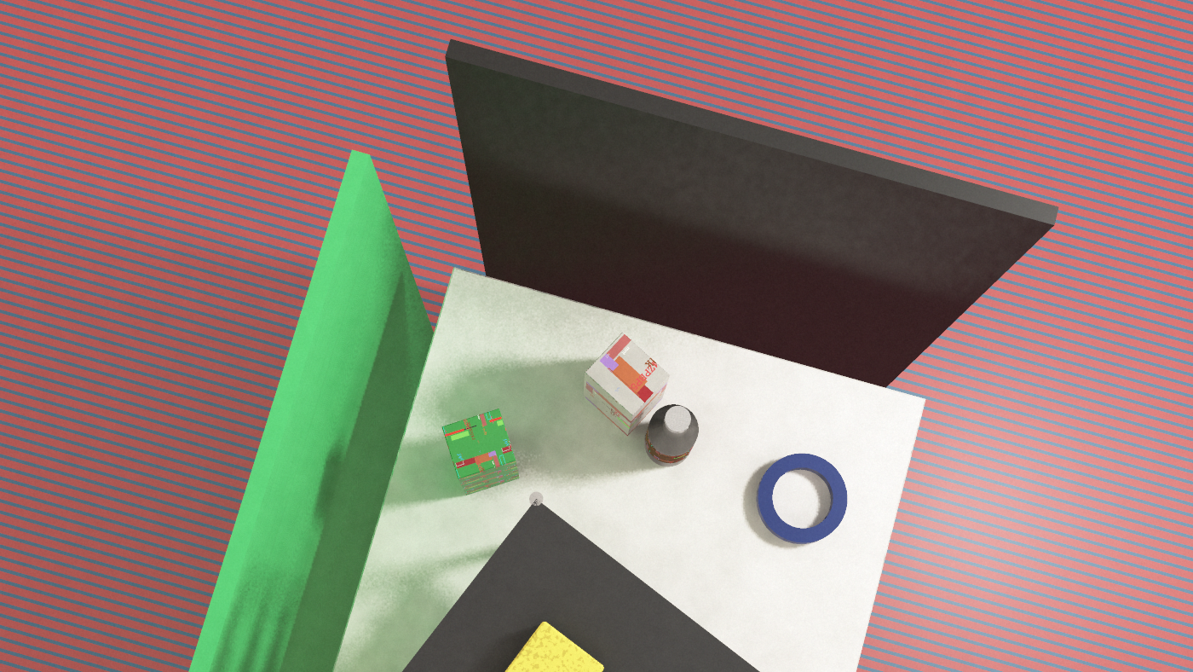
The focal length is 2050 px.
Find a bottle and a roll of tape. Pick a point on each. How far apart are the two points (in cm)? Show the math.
Bottle: pixel (671, 435), depth ≈ 239.9 cm
Roll of tape: pixel (825, 475), depth ≈ 256.1 cm
Difference across the image ≈ 20.7 cm
Depth difference = 256.1 - 239.9 = 16.2 cm
Straight-line distance = √(difference across the image² + depth difference²) = √(20.7² + 16.2²) = 26.3 cm
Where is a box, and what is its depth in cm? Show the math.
Pixel: (481, 452)
Opposite edges: (452, 461), (510, 443)
Apparent span = √((510 - 452)² + (461 - 443)²) = 61 px
Real span ≈ 7.0 cm
Distance = focal length × real span / apparent span = 2050 × 7.0 / 61 = 235.2 cm
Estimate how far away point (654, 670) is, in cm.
198.7
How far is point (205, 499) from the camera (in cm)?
341.5
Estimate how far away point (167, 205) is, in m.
3.500
